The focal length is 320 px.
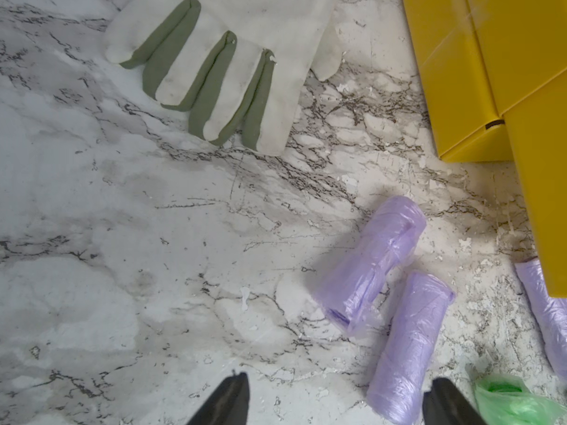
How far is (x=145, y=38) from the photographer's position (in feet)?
0.82

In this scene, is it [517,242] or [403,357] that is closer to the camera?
[403,357]

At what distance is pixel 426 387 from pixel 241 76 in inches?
9.39

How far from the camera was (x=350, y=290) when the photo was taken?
8.34 inches

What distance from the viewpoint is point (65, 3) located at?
0.846 ft

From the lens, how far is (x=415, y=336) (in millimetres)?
213

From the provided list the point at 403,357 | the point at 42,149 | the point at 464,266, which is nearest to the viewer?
the point at 403,357

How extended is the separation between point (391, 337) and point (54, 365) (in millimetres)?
209

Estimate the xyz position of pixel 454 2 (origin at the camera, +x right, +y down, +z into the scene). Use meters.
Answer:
(0.140, -0.161, 0.238)

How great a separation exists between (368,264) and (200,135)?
150 millimetres

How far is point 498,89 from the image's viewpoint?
8.15 inches

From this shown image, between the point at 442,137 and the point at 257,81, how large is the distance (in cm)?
16.9

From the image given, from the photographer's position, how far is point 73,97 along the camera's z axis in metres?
0.24

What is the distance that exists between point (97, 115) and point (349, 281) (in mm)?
206

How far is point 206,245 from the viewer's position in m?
0.23

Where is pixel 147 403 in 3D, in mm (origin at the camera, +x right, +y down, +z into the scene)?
(-80, 108, 206)

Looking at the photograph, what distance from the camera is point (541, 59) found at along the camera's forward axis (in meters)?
0.17

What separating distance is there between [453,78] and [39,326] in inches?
13.00

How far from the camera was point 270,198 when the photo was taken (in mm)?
249

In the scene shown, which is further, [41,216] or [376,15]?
[376,15]

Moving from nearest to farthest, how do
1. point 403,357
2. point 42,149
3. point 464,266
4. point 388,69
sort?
point 403,357 < point 42,149 < point 464,266 < point 388,69

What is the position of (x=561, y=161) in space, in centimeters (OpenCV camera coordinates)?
(17.5, -3.0, 17.3)

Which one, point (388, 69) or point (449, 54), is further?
point (388, 69)
